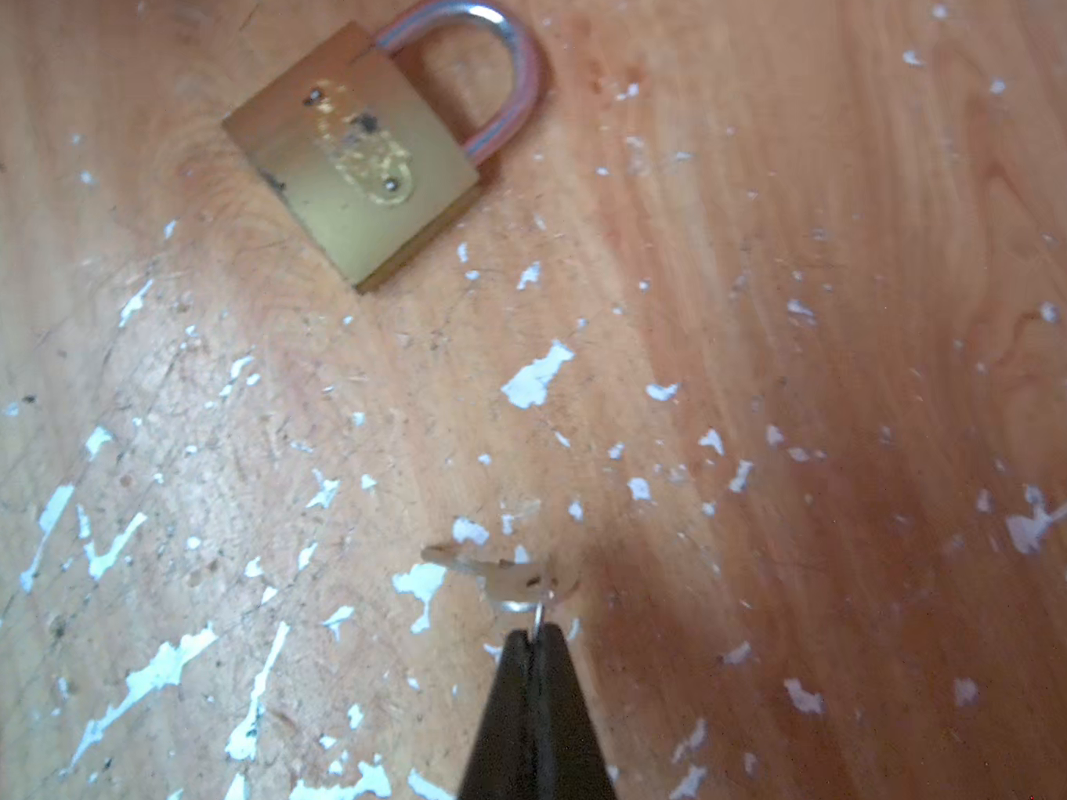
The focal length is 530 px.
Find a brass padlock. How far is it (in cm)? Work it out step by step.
Pixel: (340, 132)
Edges: (290, 210), (520, 22)
Apparent size = sqrt((520 - 290)**2 + (210 - 22)**2) = 297 px
Real size ~ 7.3 cm
Depth = focal length * real size / apparent size = 530 * 7.3 / 297 = 13.0 cm
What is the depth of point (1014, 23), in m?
0.161
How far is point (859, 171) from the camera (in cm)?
15.1
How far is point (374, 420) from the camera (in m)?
0.131
